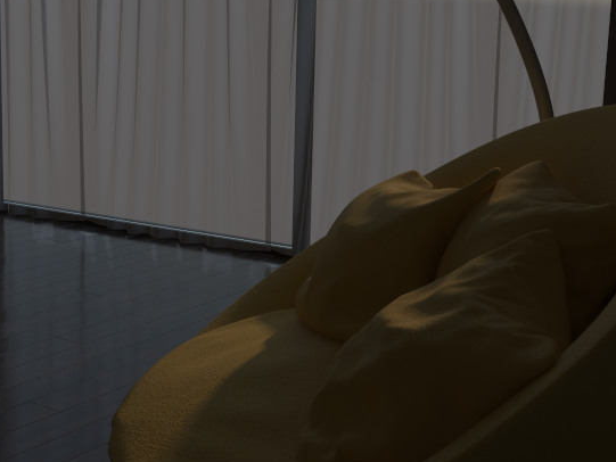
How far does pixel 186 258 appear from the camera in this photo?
15.4ft

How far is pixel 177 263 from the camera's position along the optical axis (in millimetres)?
4623

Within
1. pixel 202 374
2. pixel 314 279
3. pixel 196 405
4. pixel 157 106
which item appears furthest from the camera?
pixel 157 106

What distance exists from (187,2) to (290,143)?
822 millimetres

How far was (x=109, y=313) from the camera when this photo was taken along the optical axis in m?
3.92

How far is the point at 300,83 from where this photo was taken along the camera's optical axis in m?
4.44

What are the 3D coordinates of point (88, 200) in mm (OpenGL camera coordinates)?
(-1074, 159, -5248)

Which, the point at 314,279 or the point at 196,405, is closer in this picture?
the point at 196,405

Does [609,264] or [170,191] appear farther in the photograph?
[170,191]

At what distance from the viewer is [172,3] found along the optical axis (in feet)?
15.6

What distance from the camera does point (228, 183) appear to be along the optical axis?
4.80m

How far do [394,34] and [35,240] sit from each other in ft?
6.57

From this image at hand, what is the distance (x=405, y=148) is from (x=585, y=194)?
2.08 meters

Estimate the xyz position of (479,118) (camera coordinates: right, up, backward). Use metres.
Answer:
(0.70, 0.46, -4.04)

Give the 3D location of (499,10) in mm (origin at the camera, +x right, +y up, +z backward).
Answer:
(757, 880, -3905)

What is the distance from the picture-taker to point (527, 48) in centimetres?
280

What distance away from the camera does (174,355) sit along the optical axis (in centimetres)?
236

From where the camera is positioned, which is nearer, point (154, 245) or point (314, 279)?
point (314, 279)

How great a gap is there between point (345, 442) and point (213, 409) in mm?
422

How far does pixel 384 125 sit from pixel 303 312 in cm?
210

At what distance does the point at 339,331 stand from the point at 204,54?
9.27 feet

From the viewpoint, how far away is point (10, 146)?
541 cm

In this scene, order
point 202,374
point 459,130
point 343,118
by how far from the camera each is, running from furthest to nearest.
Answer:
point 343,118
point 459,130
point 202,374
